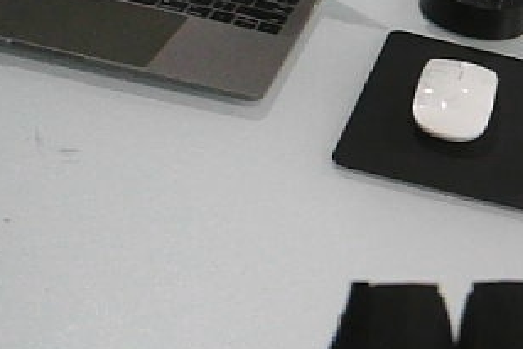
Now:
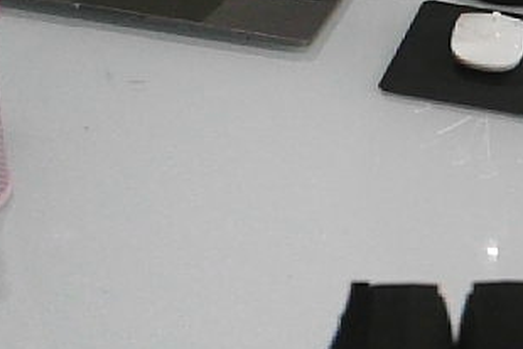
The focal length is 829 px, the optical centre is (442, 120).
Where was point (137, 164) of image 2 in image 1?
[59, 273]
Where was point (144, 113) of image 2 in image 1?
[72, 198]
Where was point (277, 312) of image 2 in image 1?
out of view
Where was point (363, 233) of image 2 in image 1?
out of view
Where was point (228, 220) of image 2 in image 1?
out of view
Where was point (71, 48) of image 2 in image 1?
out of view
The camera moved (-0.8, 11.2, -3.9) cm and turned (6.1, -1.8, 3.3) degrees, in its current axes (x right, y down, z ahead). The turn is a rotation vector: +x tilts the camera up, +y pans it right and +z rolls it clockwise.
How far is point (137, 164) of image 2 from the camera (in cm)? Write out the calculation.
Same point in image 1: (59, 273)
Lens distortion: small
Corrected for the turn = (59, 273) rotated by (-6.1, 1.8, -3.3) degrees = (92, 385)
Shift in y = 385 - 164 = 221 px
Pixels from centre = 385 - 120 = 265 px
Depth = (focal length * move down - pixels from centre * move ahead) / shift = (829 * 11.2 - 265 * (-3.9)) / 221 = (9284.8 - (-1033.5)) / 221 = 10318.3 / 221 = 46.7 cm
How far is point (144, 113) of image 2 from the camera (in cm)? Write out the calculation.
Same point in image 1: (72, 198)
Lens distortion: small
Corrected for the turn = (72, 198) rotated by (-6.1, 1.8, -3.3) degrees = (104, 307)
Shift in y = 307 - 113 = 194 px
Pixels from centre = 307 - 120 = 187 px
Depth = (focal length * move down - pixels from centre * move ahead) / shift = (829 * 11.2 - 187 * (-3.9)) / 194 = (9284.8 - (-729.3)) / 194 = 10014.1 / 194 = 51.6 cm
